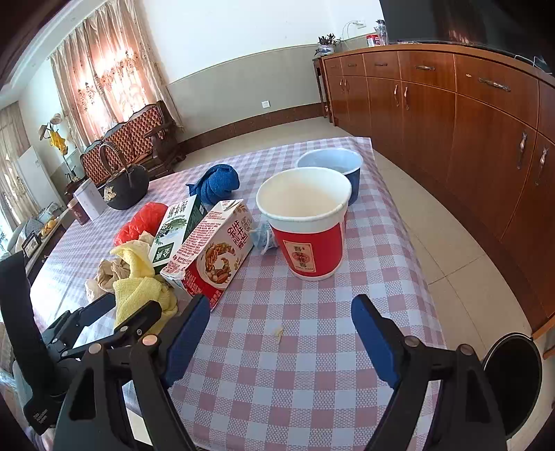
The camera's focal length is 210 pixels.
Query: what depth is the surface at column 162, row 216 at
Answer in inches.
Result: 11.3 in.
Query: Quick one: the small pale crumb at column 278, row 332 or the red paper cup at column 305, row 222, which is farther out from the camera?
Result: The small pale crumb.
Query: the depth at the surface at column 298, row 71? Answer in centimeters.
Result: 191.2 cm.
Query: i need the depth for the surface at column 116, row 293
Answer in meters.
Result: 0.156 m.
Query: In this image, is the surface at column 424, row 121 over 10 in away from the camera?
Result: Yes.
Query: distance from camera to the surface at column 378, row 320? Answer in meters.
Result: 0.084 m.
